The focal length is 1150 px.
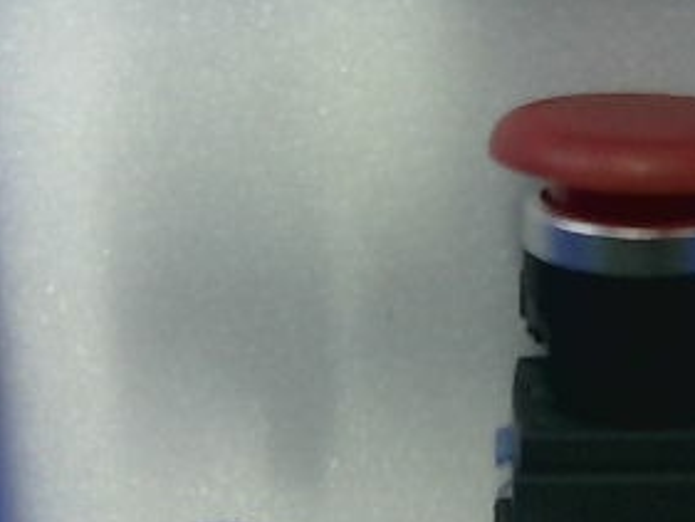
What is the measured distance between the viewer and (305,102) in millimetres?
168

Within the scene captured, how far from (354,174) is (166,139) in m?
0.03

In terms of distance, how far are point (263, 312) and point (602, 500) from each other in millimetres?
59

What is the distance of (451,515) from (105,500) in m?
0.05

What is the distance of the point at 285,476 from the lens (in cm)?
18.2

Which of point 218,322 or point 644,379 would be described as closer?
point 644,379

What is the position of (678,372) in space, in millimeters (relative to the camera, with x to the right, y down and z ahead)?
(42, 14, 143)

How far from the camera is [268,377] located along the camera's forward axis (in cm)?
17.9

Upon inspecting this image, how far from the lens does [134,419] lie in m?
0.18

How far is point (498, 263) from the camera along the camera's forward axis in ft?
0.56

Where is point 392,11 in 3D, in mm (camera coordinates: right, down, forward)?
(6, -36, 163)

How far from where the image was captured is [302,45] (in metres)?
0.17

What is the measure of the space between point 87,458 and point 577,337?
0.08 metres

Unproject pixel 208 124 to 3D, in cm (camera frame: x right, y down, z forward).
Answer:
(-2.0, -2.0, 17.1)

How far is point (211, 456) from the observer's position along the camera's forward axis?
0.18m

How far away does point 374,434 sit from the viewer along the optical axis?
179 millimetres

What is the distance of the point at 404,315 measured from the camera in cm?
17.4

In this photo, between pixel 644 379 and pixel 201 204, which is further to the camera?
pixel 201 204

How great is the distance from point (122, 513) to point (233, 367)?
1.14 inches

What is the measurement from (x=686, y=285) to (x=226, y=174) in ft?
0.23

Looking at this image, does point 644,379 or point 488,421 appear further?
point 488,421
